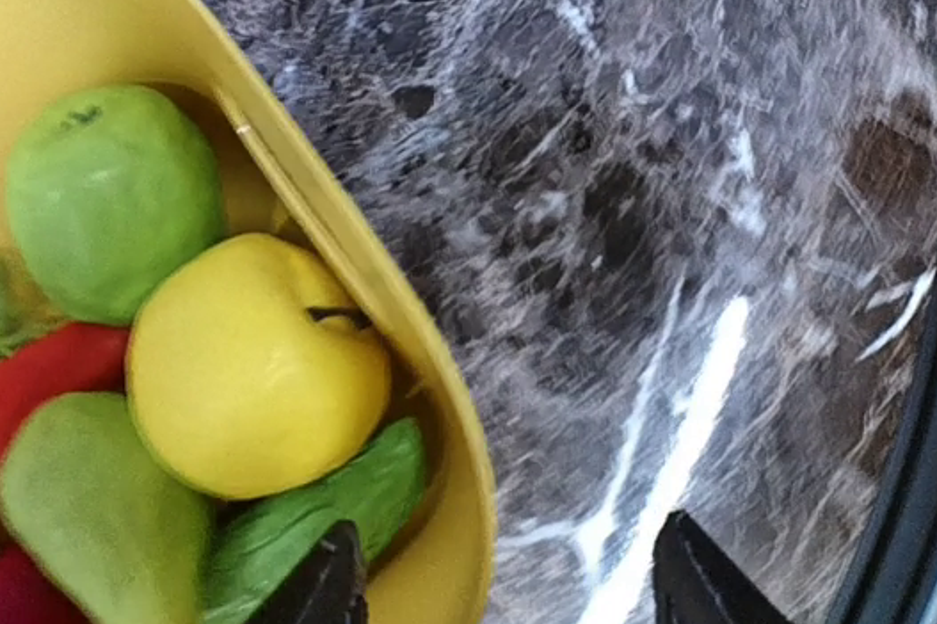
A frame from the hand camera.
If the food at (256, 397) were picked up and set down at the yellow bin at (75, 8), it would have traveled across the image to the left.
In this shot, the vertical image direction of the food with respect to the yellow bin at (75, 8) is down.
